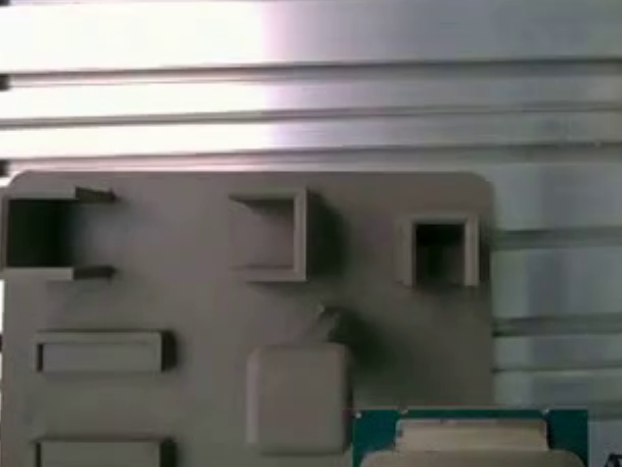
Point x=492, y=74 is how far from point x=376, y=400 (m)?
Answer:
About 0.158 m.
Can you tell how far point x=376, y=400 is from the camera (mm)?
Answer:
I'd estimate 363 mm.
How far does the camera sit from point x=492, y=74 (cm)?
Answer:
I'd estimate 36.5 cm.
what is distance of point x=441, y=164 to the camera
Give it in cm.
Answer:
I'd say 36.8 cm.
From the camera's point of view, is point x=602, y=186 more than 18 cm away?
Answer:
Yes
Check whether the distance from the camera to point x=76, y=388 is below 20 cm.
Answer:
No
